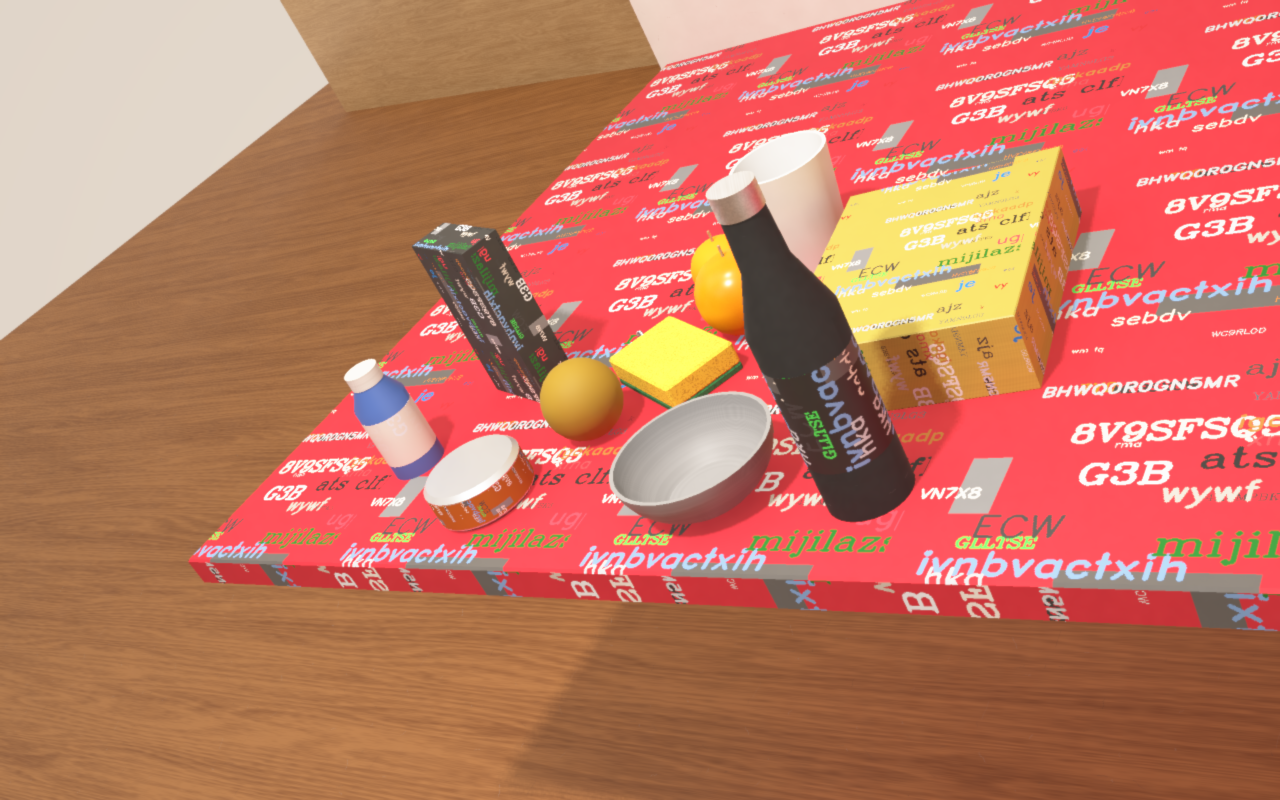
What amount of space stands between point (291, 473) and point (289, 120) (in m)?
5.260

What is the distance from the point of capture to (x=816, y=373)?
0.807m

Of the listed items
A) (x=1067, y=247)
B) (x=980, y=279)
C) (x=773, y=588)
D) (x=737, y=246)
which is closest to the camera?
(x=737, y=246)

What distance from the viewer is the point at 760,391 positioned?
1.049m

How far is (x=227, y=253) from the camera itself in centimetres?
480.7

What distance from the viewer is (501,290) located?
44.85 inches

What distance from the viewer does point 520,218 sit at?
63.73 inches

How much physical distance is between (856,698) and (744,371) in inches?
30.04

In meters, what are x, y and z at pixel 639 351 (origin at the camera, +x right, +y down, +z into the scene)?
(0.000, -0.040, 1.134)

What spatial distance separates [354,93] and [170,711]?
377.3 centimetres

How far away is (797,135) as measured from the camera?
1.174 meters

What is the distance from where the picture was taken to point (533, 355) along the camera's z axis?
1.167m

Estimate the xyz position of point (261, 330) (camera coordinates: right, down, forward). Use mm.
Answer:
(-1087, -200, 3940)

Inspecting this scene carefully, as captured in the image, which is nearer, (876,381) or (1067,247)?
(876,381)

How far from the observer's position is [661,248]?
1359 mm

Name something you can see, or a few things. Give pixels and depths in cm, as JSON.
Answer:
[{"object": "bowl", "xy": [695, 459], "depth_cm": 99.2}, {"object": "box", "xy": [957, 278], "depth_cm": 93.5}]

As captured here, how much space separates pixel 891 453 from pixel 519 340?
0.410 meters

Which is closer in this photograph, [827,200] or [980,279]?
[980,279]
